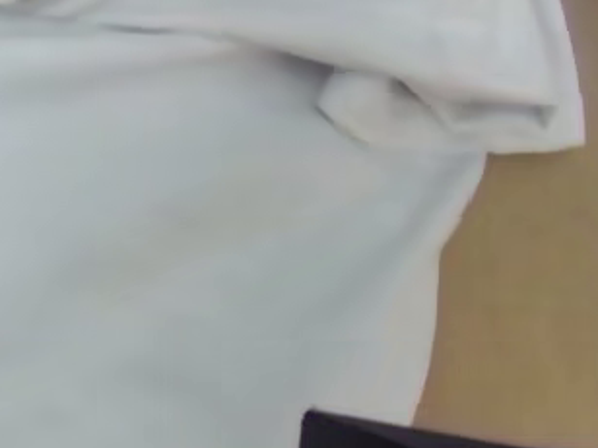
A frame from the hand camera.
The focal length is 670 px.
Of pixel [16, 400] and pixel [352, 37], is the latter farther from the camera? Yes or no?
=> yes
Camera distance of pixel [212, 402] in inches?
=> Roughly 8.9 inches.
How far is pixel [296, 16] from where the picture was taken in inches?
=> Roughly 10.9 inches from the viewpoint.
